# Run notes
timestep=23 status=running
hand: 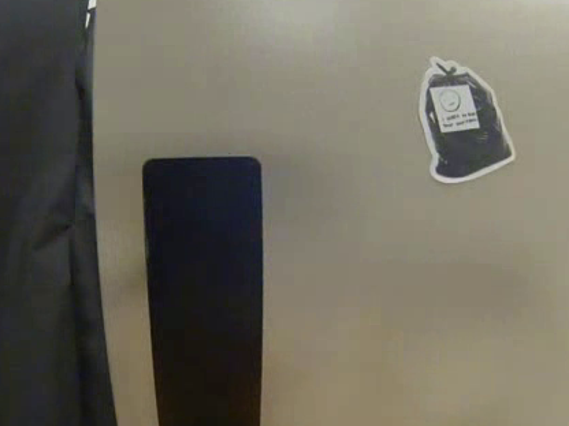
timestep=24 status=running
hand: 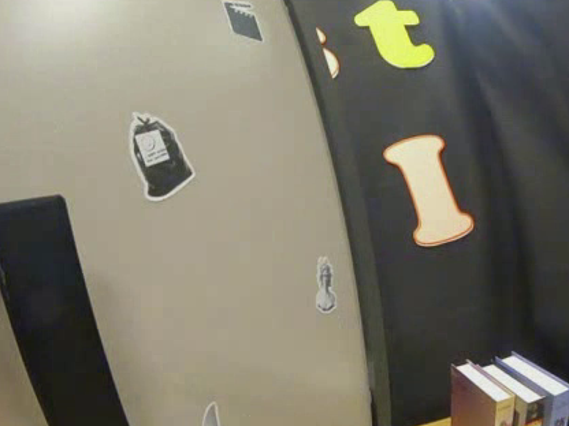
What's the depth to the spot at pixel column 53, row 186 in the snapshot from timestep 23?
93 centimetres
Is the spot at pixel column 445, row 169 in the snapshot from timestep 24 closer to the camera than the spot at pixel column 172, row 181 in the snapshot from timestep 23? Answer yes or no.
No
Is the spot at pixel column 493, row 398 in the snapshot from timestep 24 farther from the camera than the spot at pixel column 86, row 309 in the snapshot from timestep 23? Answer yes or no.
No
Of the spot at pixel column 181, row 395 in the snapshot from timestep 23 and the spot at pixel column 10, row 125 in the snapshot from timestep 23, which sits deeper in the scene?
The spot at pixel column 10, row 125 in the snapshot from timestep 23
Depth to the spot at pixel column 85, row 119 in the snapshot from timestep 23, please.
103 centimetres
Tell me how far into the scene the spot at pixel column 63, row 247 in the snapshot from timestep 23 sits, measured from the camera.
91 centimetres
